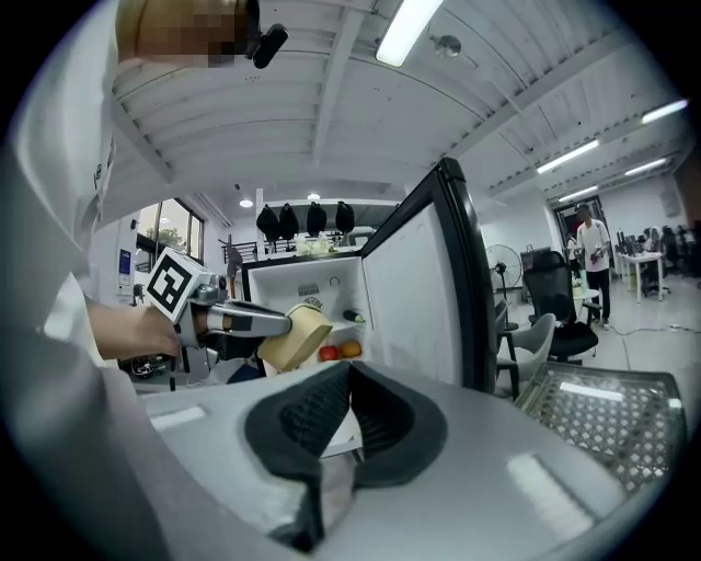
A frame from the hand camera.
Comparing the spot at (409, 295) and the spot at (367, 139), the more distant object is the spot at (367, 139).
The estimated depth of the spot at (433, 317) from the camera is 9 inches.
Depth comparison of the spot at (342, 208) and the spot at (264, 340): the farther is the spot at (342, 208).
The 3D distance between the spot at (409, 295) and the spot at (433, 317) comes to 3 inches.
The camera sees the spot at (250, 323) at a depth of 7 inches.
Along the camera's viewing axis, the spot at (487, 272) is 6 inches out.
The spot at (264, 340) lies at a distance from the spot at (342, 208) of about 48 inches.
